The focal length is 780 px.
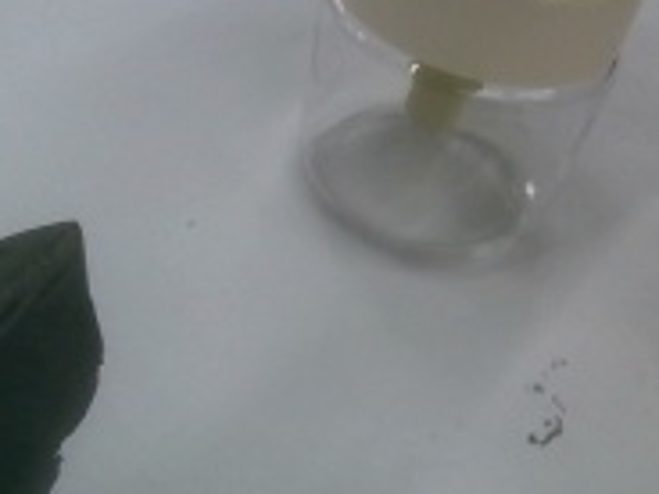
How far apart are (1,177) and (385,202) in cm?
11.4

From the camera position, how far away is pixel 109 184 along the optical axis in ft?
0.78

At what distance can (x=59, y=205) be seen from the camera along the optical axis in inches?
9.05

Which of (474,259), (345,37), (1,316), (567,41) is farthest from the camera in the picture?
(474,259)

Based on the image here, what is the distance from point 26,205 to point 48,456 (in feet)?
0.53

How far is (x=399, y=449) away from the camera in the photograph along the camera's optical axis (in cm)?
19.5

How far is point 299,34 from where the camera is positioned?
311 mm

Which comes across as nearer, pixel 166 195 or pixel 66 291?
pixel 66 291

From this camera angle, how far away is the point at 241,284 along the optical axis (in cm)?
22.2

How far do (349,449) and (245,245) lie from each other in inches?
2.74

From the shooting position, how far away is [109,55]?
28.1 centimetres

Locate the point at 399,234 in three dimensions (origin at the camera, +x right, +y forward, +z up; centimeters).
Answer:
(2.1, 23.4, 0.4)

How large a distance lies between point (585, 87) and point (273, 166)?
0.343 ft

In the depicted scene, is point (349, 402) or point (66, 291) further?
point (349, 402)

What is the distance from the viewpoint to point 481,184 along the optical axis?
215 mm

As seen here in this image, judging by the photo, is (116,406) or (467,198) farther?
(467,198)

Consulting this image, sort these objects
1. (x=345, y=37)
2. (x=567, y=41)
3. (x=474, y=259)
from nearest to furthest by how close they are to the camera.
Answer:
(x=567, y=41), (x=345, y=37), (x=474, y=259)

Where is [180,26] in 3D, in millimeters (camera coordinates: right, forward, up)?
(-57, 299, 86)

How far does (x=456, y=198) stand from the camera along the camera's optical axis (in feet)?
0.72

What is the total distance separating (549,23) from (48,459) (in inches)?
5.49

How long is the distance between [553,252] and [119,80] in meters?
0.16

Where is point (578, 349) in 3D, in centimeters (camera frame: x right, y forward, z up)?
(7.2, 22.6, -3.0)

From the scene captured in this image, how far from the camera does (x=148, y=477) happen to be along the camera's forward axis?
7.10 inches
